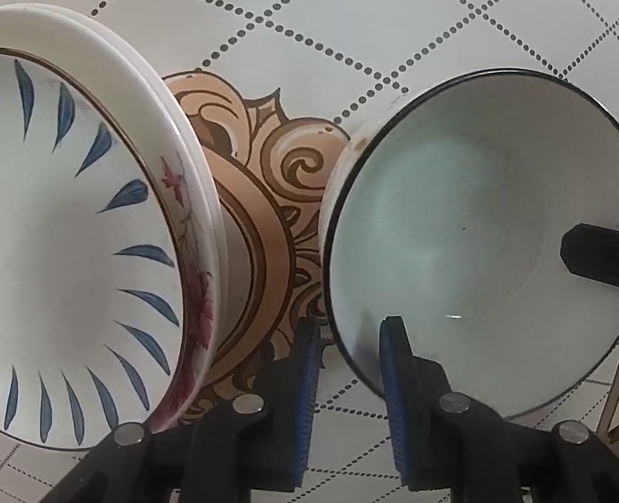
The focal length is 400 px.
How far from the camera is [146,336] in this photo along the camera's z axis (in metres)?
0.15

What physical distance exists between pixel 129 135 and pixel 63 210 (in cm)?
5.2

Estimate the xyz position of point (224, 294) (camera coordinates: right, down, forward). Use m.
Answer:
(-0.030, 0.016, 0.138)

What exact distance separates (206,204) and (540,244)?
4.75 inches

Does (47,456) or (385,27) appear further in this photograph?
(47,456)

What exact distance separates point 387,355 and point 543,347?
77 millimetres

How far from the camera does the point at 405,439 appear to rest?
73 millimetres

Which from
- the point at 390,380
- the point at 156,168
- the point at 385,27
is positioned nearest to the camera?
the point at 390,380

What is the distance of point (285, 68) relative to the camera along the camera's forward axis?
14.8 centimetres

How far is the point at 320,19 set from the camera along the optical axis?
0.468 ft

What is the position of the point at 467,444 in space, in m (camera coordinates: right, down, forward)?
(0.029, 0.037, 0.064)

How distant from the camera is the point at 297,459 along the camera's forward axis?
7.1 cm

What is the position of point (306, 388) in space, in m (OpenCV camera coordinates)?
(-0.001, 0.032, 0.089)

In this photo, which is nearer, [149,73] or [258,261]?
[149,73]

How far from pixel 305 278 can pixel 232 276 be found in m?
0.03

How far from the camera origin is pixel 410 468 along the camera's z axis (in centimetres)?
6.7

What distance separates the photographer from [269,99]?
15.2 centimetres

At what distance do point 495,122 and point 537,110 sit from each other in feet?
0.05

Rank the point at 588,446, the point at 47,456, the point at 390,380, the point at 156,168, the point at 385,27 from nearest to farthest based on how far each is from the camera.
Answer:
the point at 588,446, the point at 390,380, the point at 156,168, the point at 385,27, the point at 47,456

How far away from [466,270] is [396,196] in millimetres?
41

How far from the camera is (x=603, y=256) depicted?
103 mm

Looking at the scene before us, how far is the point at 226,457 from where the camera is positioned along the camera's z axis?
65 mm

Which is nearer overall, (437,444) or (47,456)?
(437,444)
